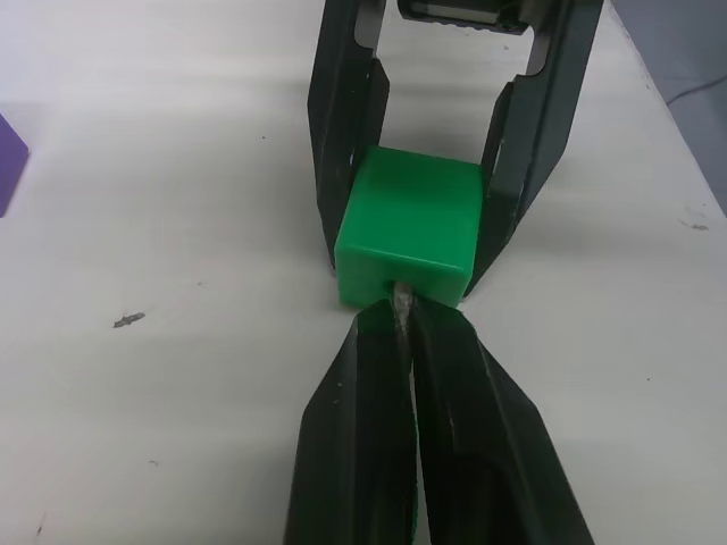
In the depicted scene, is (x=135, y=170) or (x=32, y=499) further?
(x=135, y=170)

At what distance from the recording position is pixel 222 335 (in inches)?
4.19

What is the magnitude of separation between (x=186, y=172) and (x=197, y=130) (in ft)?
0.066

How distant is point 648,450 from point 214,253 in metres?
0.111

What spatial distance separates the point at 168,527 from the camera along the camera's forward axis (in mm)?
84

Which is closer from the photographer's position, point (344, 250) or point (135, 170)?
point (344, 250)

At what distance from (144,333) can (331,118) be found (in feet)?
0.219

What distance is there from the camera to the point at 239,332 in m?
0.107

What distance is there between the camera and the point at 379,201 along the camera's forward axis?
0.095 m

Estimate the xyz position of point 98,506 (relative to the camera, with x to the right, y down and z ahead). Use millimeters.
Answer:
(-51, 46, 86)

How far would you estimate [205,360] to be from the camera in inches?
4.05

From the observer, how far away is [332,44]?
0.099 meters

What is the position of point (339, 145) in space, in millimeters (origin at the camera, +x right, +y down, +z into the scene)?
(-5, -28, 100)

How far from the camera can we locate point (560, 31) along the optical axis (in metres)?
0.090

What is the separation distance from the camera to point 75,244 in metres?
0.122

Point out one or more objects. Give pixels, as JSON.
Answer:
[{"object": "lace", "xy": [401, 301]}]

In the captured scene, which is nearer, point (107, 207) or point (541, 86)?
point (541, 86)

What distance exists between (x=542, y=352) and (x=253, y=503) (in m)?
0.071
